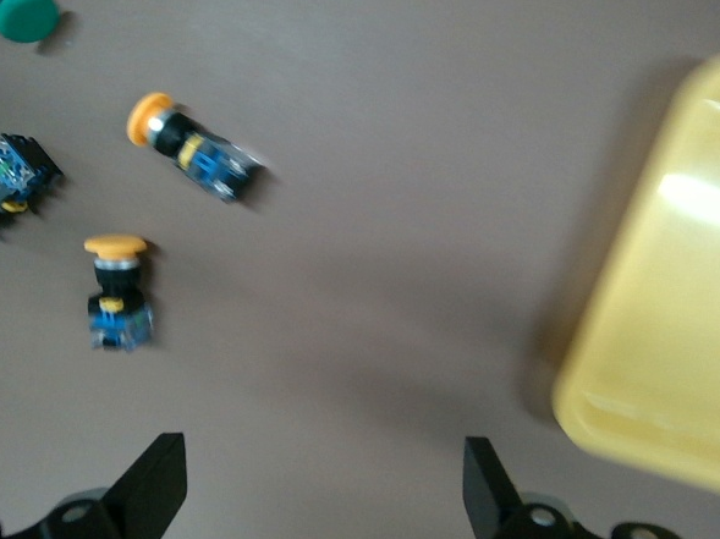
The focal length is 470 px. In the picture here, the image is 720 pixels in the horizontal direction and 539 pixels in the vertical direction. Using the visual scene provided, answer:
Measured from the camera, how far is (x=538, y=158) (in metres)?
0.32

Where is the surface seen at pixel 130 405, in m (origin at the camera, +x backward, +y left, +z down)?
(-0.380, 0.186, 0.110)

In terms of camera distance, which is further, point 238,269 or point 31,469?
point 31,469

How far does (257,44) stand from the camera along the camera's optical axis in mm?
316

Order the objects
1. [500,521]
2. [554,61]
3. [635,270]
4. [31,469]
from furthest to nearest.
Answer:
1. [31,469]
2. [635,270]
3. [554,61]
4. [500,521]

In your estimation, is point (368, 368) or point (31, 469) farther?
point (31, 469)

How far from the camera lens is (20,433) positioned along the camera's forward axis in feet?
1.29

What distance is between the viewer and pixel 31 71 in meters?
0.33

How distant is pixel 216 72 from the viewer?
322 mm

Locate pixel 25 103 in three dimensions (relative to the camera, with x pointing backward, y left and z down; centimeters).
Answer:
(-33.5, 23.9, -11.9)

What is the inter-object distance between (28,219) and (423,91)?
0.30 m

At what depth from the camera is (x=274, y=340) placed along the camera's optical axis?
0.36 m

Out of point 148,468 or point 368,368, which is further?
point 368,368

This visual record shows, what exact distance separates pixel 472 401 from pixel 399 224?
0.14 metres

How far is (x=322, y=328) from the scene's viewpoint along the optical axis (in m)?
0.35

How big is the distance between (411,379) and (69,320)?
271 millimetres

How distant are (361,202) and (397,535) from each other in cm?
27.3

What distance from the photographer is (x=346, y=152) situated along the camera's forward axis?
326mm

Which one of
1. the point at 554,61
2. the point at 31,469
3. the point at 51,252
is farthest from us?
the point at 31,469

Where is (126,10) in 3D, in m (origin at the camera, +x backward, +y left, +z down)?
(-0.318, 0.157, -0.175)

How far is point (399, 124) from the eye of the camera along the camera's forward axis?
1.049ft

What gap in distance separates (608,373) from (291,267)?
243mm

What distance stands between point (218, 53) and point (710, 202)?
34.4 centimetres
